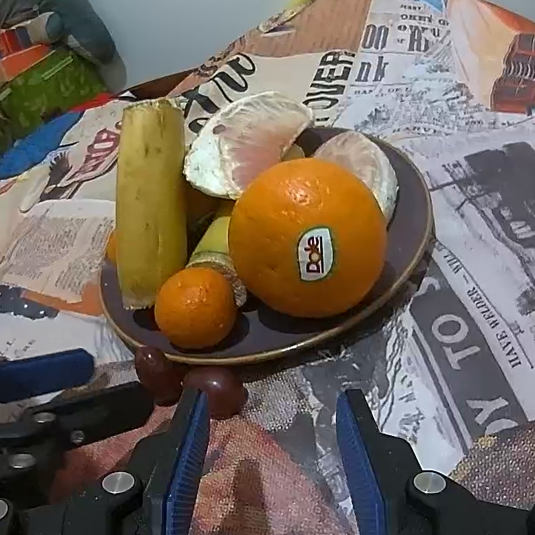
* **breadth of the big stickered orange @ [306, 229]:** 2.4 in
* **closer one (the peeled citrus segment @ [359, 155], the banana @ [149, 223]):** the banana
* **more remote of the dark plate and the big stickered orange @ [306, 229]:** the dark plate
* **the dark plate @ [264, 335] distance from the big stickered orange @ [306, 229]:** 2.3 in
